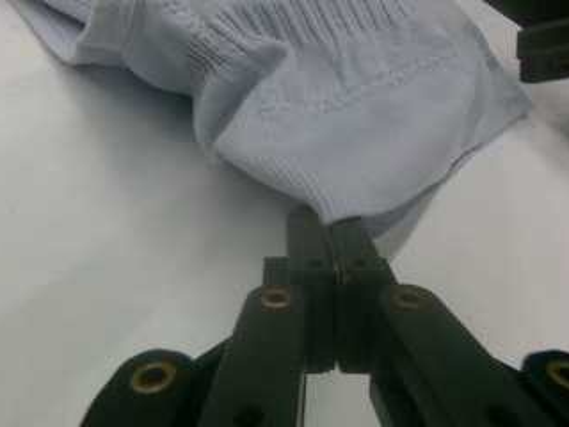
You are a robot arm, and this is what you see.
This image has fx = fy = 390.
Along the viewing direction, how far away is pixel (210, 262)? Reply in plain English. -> Looks like 6.8 inches.
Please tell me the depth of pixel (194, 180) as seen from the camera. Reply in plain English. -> It's roughly 7.5 inches from the lens.
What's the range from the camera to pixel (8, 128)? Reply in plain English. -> Close to 6.9 inches.
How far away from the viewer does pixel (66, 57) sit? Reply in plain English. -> Close to 7.9 inches.
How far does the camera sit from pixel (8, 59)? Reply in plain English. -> I'd estimate 7.7 inches.
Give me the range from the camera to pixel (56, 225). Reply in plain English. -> Approximately 6.3 inches.
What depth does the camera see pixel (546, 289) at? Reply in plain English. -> 9.0 inches.
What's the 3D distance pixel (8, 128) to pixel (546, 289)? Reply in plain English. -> My estimate is 11.8 inches.
